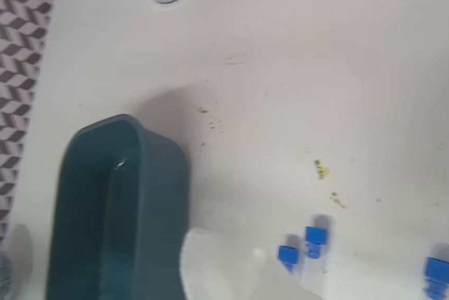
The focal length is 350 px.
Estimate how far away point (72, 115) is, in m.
0.546
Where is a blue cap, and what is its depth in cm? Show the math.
Location: (438, 271)
Edge pixels: (432, 298), (443, 260)
Apparent size = sqrt((443 - 432)**2 + (298 - 260)**2) = 40 px
True size ~ 2.1 cm
Depth = focal length * true size / apparent size = 350 * 2.1 / 40 = 18.4 cm
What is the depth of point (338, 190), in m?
0.249
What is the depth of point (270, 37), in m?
0.315
